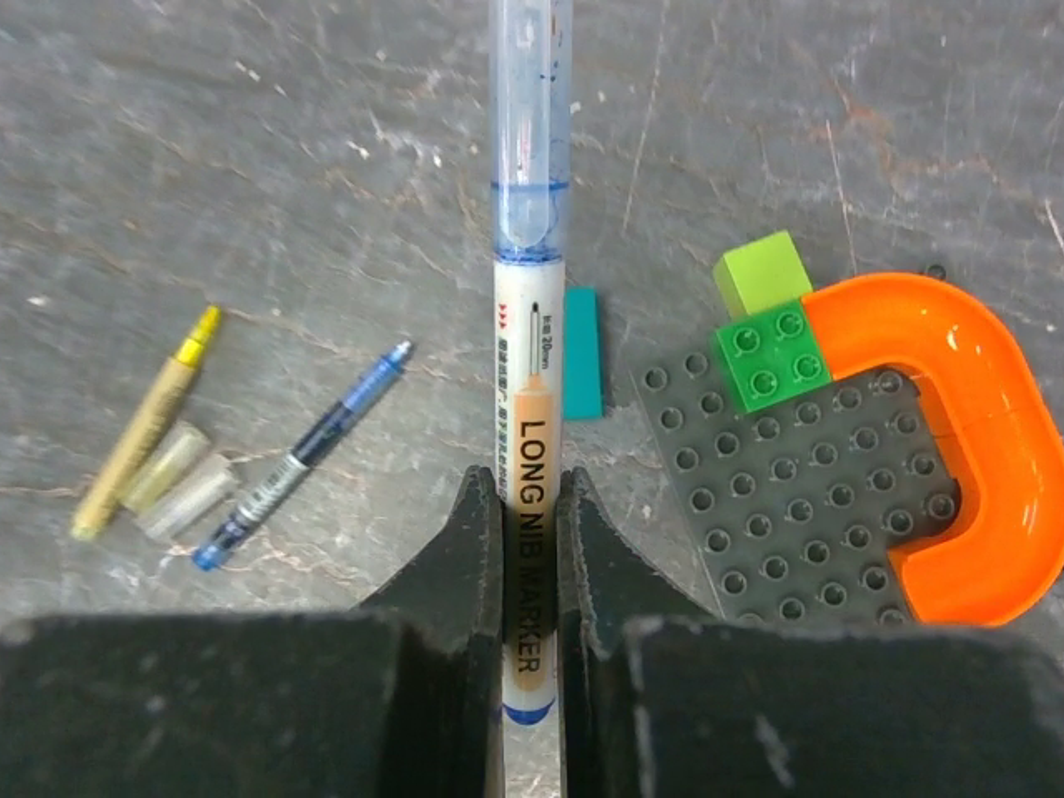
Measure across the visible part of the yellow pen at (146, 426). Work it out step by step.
Physical size ~ 10.7 cm
Edges: (78, 539), (219, 307)
Apparent size = sqrt((219 - 78)**2 + (539 - 307)**2) = 271 px
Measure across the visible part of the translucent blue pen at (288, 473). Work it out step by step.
Physical size ~ 11.9 cm
Edges: (199, 567), (411, 346)
Apparent size = sqrt((411 - 199)**2 + (567 - 346)**2) = 306 px
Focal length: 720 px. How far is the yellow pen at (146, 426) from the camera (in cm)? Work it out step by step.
Distance = focal length * physical size / apparent size = 720 * 10.7 / 271 = 28.4 cm
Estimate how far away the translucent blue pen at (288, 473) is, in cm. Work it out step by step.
Distance = focal length * physical size / apparent size = 720 * 11.9 / 306 = 28.0 cm
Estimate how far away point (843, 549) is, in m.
0.260
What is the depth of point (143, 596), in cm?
28.5
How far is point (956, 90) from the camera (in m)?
0.283
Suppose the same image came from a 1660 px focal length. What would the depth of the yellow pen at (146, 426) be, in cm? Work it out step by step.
Distance = focal length * physical size / apparent size = 1660 * 10.7 / 271 = 65.5 cm
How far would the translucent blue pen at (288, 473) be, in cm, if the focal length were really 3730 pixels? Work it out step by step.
Distance = focal length * physical size / apparent size = 3730 * 11.9 / 306 = 145.1 cm
